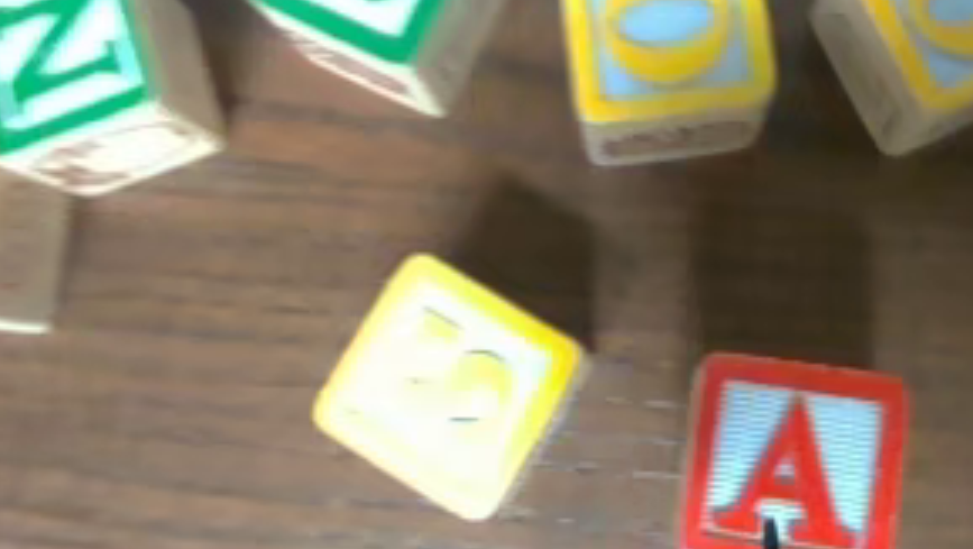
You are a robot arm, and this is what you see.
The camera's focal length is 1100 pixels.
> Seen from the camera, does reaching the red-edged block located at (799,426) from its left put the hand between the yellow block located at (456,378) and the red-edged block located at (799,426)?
Yes
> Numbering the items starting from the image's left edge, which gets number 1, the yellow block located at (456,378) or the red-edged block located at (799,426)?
The yellow block
